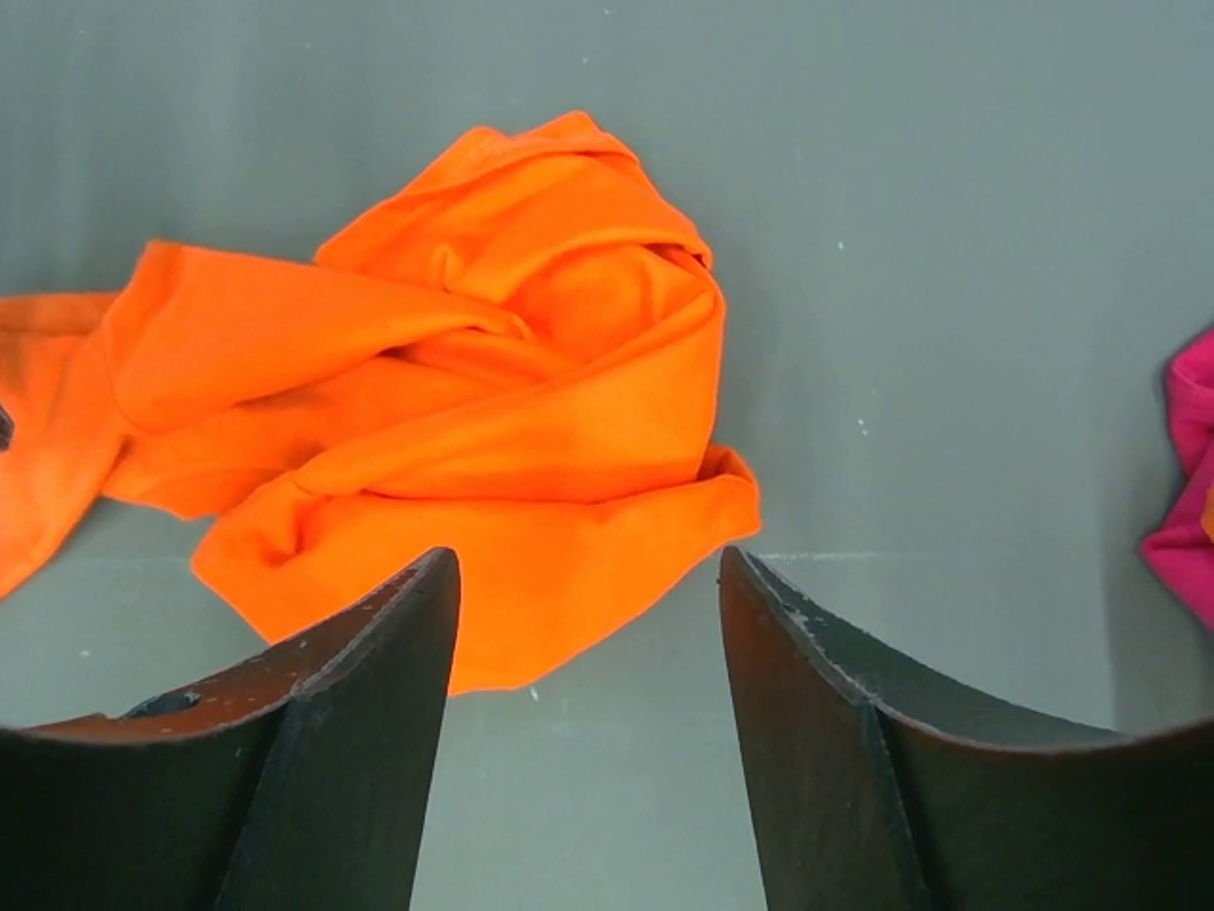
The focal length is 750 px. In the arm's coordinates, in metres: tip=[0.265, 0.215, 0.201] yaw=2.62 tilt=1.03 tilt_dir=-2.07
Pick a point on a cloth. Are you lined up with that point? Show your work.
Cloth: at (482, 378)
Spot straight below the gripper: (603, 572)
Gap right in the image ~ -0.049 m
Gap up in the image ~ 0.077 m
Image right, in the arm's axes = (cos(yaw), sin(yaw)) = (cos(2.62), sin(2.62)) = (-0.867, 0.498)
Image up, in the arm's axes = (-sin(yaw), cos(yaw)) = (-0.498, -0.867)
Move = gap right * image right + gap up * image up = -0.049 * (-0.867, 0.498) + 0.077 * (-0.498, -0.867) = (0.004, -0.091) m
Goal = tip + move = (0.265, 0.215) + (0.004, -0.091) = (0.269, 0.124) m
Distance to move = sqrt(0.004**2 + (-0.091)**2) = 0.091 m
Lined up (within 0.02 m)? 0.091 >= 0.02, so no
